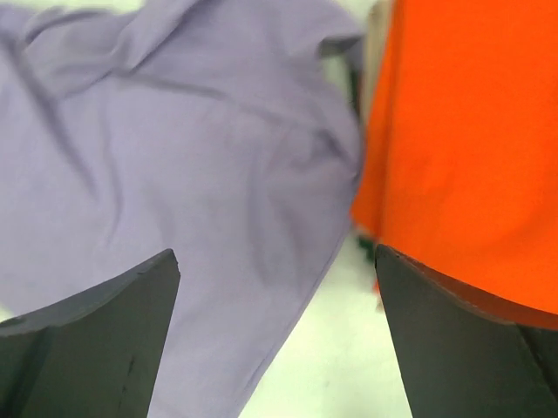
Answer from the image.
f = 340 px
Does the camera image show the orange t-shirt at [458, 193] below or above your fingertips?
above
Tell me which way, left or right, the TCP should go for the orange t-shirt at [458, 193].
right
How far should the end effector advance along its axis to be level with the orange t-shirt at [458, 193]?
5.8 cm
